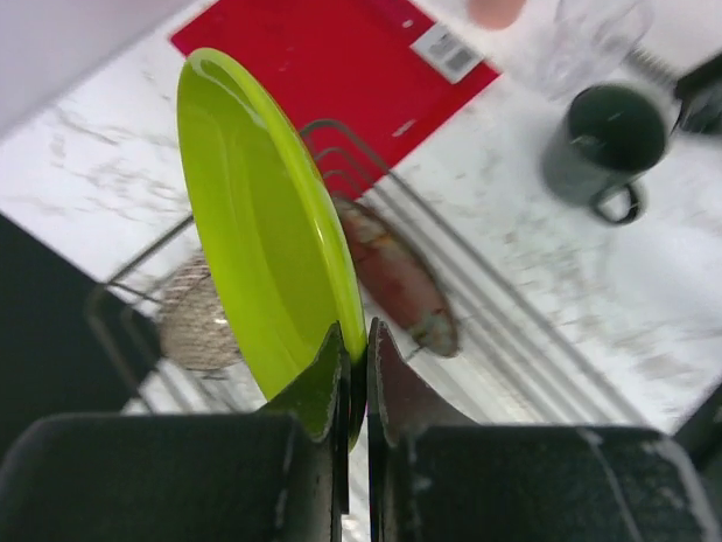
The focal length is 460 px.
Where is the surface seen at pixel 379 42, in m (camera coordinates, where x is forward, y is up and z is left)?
(0.522, 0.261, -0.021)

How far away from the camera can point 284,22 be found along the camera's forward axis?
1.770 ft

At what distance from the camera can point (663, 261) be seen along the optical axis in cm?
44.5

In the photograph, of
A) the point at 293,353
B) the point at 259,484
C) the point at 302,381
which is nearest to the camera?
the point at 259,484

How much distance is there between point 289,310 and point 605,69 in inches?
19.29

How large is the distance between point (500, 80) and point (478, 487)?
0.549 m

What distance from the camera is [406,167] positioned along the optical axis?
0.486 metres

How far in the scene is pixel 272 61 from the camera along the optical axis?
52.7 cm

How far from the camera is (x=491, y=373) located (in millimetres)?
427

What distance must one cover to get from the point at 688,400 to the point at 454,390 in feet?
0.706

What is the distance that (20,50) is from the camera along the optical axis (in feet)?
1.563

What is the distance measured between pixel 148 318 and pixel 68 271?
0.345 feet

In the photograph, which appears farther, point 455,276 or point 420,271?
point 455,276

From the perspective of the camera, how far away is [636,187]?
38.4 centimetres

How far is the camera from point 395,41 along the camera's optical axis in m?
0.521

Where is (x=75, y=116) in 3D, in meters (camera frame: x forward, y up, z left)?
(0.526, 0.178, 0.329)

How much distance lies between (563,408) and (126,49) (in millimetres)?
623

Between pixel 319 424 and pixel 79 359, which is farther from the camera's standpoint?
pixel 79 359

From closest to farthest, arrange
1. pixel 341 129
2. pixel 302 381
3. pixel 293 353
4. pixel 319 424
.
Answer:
1. pixel 319 424
2. pixel 302 381
3. pixel 293 353
4. pixel 341 129

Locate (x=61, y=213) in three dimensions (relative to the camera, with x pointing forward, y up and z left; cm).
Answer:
(49.4, 6.2, 32.4)

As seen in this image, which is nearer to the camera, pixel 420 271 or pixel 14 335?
pixel 420 271

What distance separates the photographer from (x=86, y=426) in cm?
3.5

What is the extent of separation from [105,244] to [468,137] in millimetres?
402
